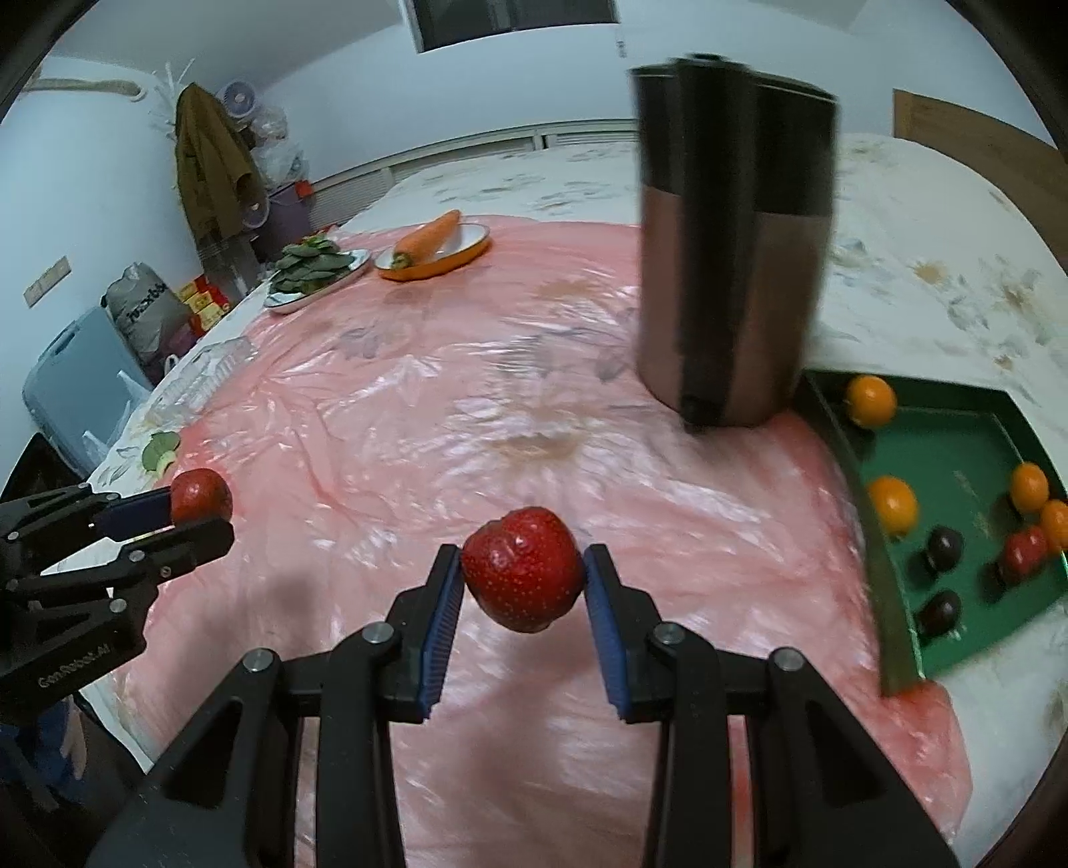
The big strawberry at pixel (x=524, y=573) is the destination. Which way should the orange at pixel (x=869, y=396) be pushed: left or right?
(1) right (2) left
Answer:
2
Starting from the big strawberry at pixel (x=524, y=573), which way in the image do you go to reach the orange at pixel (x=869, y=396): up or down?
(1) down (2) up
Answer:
2
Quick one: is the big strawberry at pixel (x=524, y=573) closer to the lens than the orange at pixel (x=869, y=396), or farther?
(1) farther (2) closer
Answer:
2
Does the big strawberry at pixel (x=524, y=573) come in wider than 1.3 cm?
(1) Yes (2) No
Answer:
1
